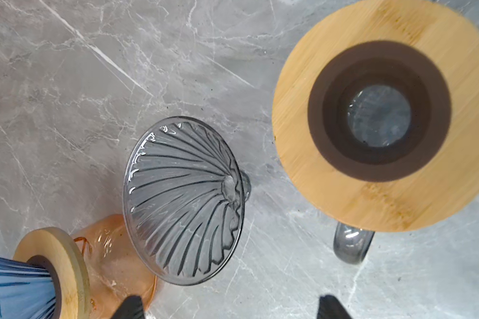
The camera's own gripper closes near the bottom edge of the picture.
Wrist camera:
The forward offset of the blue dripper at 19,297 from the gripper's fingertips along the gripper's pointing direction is 9.6 centimeters.
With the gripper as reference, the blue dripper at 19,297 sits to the left.
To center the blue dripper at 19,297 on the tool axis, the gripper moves 15.2 centimeters to the left and 11.9 centimeters down.
